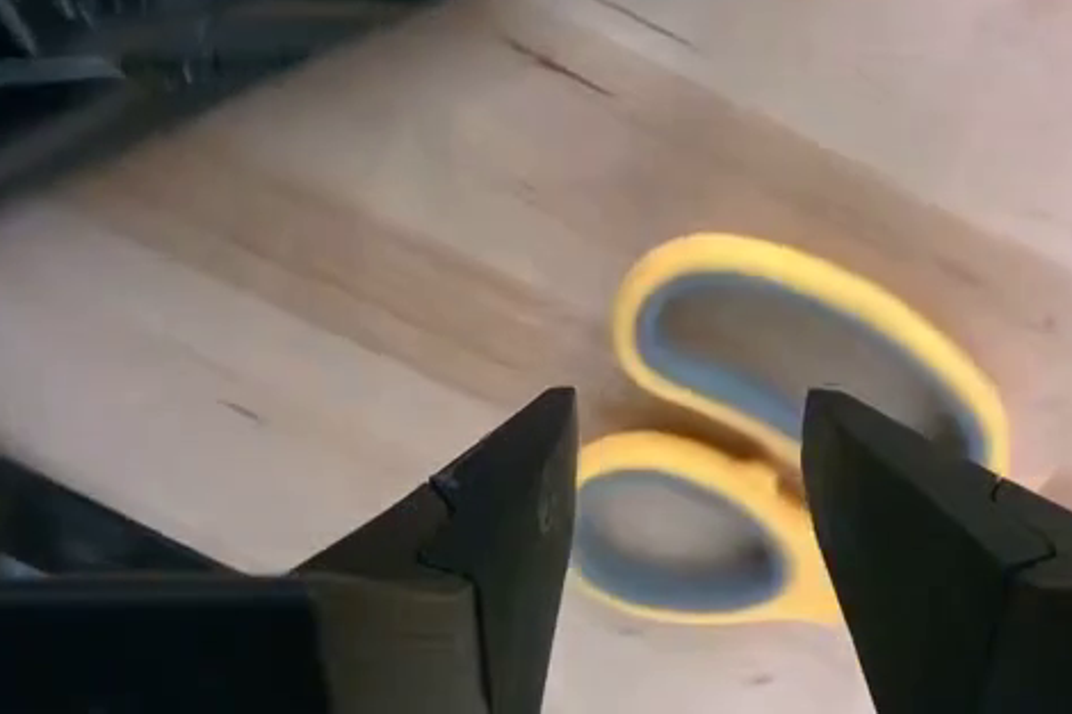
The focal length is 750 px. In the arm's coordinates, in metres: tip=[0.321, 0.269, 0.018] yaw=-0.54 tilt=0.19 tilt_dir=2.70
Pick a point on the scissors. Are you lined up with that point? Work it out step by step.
Scissors: pixel (776, 587)
Spot straight below the gripper: (716, 360)
Gap right in the picture ≈ 0.014 m
Gap up in the picture ≈ -0.046 m
Picture right, in the arm's axes = (cos(yaw), sin(yaw)) = (cos(-0.54), sin(-0.54)) = (0.858, -0.514)
Picture up, in the arm's axes = (-sin(yaw), cos(yaw)) = (0.514, 0.858)
Move = gap right × picture right + gap up × picture up = 0.014 × (0.858, -0.514) + (-0.046) × (0.514, 0.858) = (-0.012, -0.047) m
Target = tip + move = (0.321, 0.269) + (-0.012, -0.047) = (0.309, 0.222) m
Length of the move = √((-0.012)² + (-0.047)²) = 0.049 m
Lined up (within 0.02 m)? 0.049 ≥ 0.02, so no
